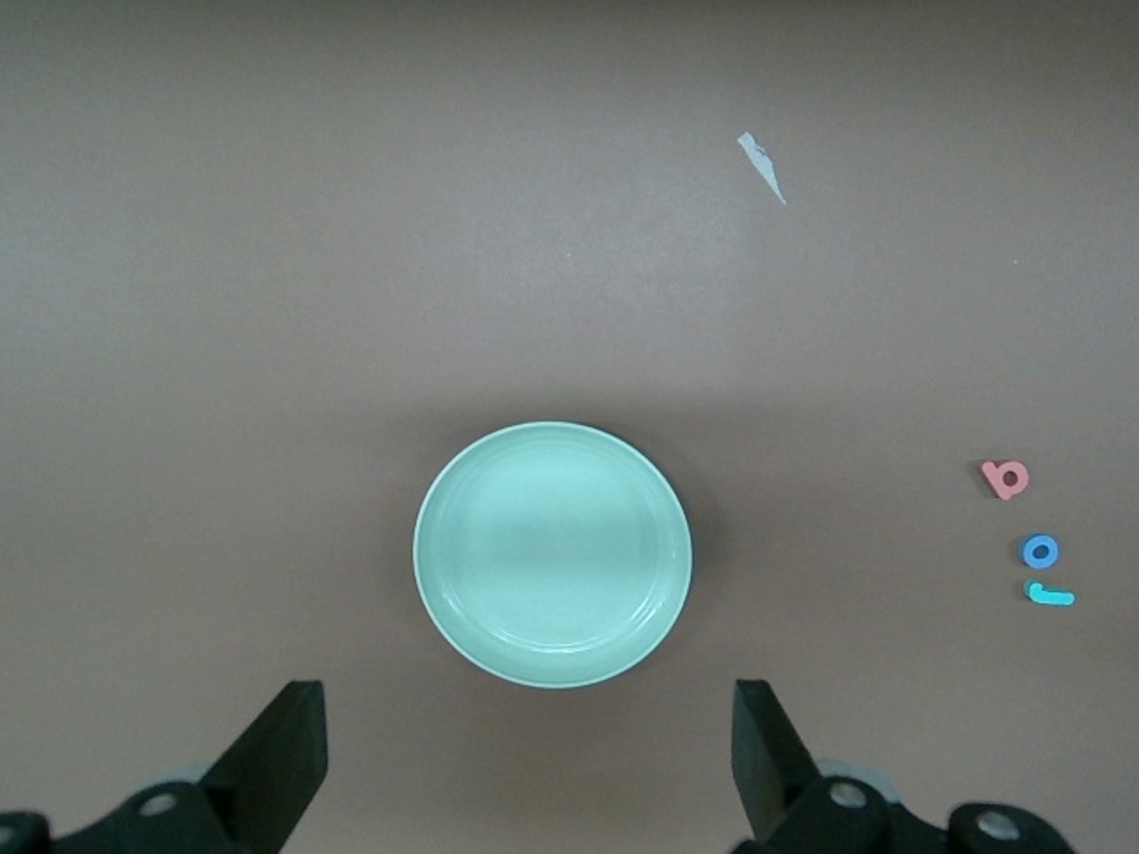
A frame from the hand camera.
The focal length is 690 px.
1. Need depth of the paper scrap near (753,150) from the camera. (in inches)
18.2 inches.
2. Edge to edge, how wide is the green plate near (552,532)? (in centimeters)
19.9 centimeters.
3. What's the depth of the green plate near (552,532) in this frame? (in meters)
0.512 meters.
